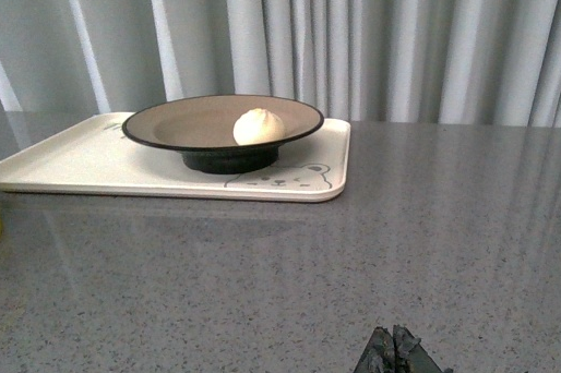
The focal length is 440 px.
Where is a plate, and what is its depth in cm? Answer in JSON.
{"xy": [193, 127], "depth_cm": 54.4}
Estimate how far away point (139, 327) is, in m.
0.271
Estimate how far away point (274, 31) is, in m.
0.636
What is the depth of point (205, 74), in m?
0.692
